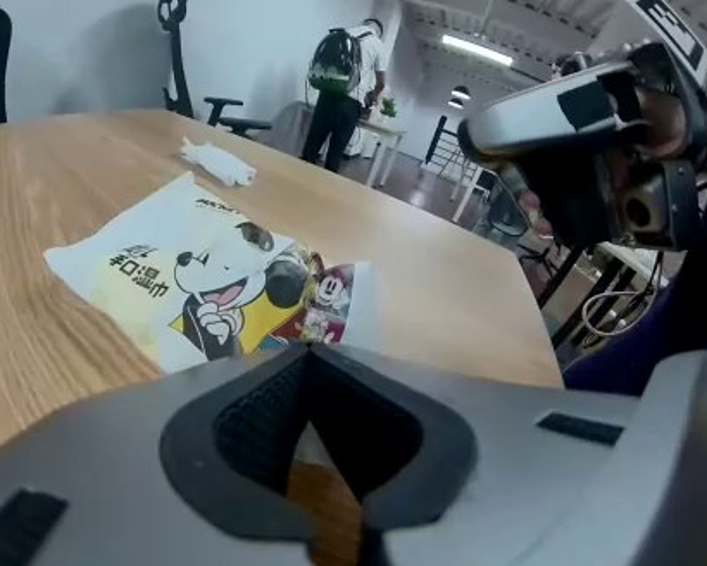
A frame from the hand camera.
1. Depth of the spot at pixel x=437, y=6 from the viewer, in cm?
265.9
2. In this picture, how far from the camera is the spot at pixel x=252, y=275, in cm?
11.0
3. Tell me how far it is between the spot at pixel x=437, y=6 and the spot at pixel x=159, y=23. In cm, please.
433.5
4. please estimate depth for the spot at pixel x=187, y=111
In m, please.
0.837
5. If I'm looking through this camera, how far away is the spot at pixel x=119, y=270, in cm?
9.4
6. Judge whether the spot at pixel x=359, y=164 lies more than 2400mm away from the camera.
yes
